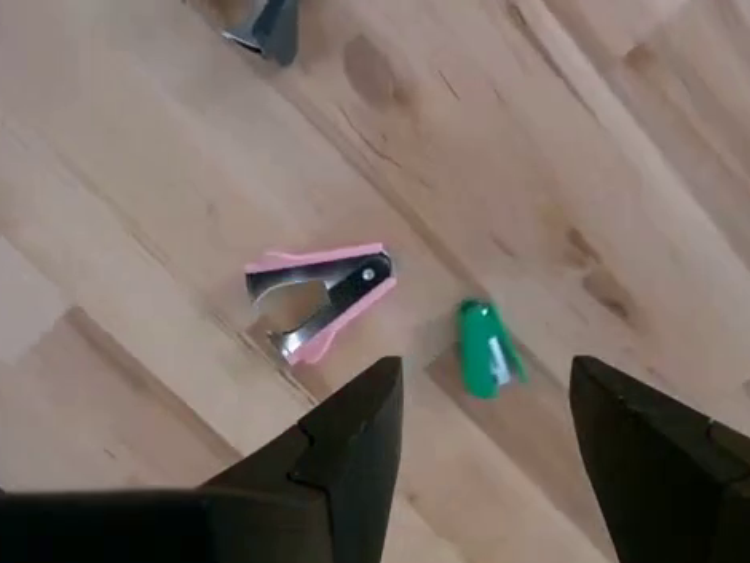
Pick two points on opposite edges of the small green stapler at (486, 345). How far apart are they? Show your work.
Physical size ≈ 2.2 cm
Edges: (459, 355), (511, 338)
Apparent size = √((511 − 459)² + (355 − 338)²) = 55 px
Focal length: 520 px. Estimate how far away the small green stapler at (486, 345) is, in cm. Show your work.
Distance = focal length × physical size / apparent size = 520 × 2.2 / 55 = 20.8 cm
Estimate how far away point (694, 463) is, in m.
0.063
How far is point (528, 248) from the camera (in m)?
0.214
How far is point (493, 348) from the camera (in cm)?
20.7
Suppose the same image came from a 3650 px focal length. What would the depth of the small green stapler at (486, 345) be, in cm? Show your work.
Distance = focal length × physical size / apparent size = 3650 × 2.2 / 55 = 146.0 cm
